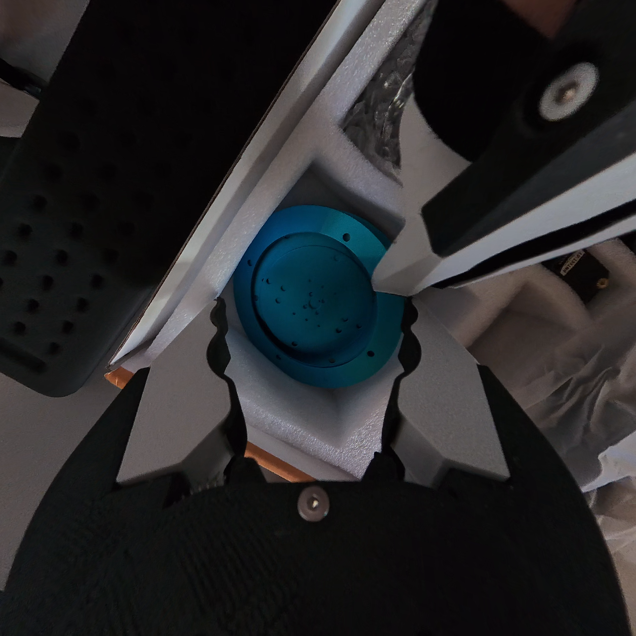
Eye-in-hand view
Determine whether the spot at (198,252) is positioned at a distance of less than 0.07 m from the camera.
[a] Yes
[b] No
b
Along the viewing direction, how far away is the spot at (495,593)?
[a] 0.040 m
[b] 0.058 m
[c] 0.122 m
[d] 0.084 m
a
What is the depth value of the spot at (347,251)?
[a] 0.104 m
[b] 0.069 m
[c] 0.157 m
c
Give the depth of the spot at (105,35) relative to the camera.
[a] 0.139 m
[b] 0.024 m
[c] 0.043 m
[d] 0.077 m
a
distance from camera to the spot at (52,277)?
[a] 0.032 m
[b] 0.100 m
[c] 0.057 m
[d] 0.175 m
d
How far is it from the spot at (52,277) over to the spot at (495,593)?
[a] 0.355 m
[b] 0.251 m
b
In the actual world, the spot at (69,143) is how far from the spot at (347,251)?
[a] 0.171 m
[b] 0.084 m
a
